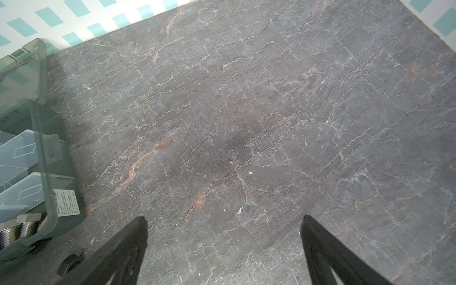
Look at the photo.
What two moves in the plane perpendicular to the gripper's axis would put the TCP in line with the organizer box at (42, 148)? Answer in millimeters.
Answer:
left by 242 millimetres / down by 22 millimetres
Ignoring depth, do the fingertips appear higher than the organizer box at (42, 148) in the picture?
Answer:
no
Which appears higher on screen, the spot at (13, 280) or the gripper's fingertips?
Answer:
the gripper's fingertips
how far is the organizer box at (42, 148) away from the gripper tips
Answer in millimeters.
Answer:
273 millimetres
